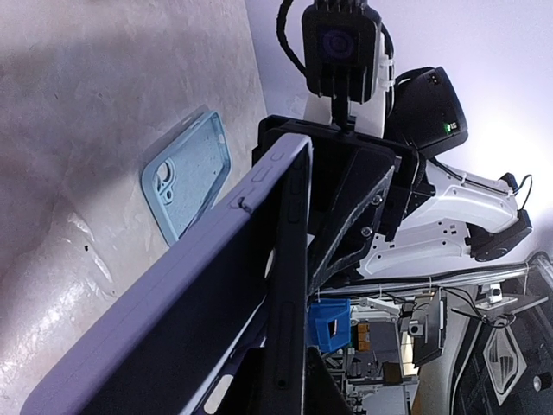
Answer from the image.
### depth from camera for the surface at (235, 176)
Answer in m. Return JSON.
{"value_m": 0.389}

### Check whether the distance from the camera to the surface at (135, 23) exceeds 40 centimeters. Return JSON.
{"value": false}

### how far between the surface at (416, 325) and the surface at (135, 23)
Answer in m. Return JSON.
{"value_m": 1.028}

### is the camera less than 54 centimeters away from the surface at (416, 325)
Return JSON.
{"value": false}

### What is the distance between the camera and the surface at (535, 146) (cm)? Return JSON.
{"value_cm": 54.0}

